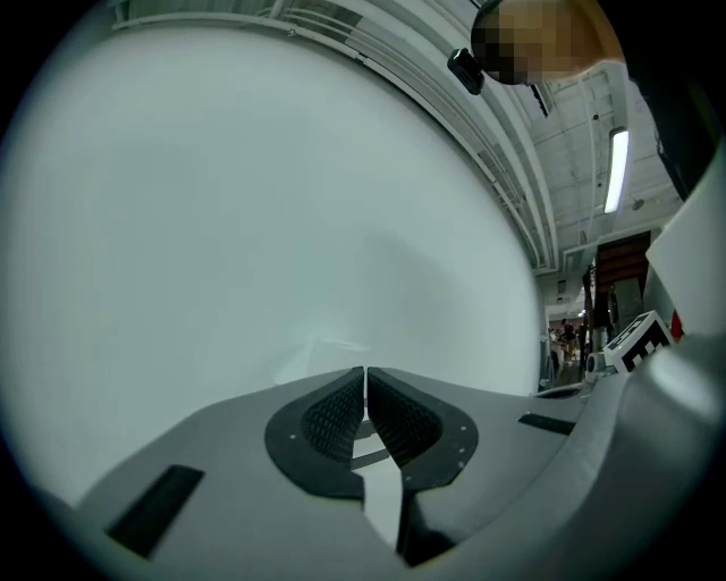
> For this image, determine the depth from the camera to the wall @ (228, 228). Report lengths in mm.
about 209 mm
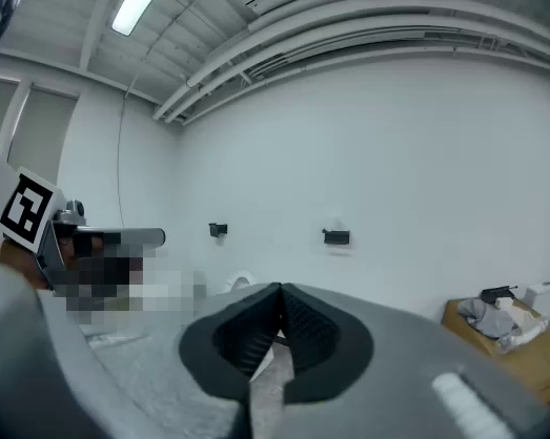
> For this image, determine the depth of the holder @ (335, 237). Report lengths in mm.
about 1026 mm
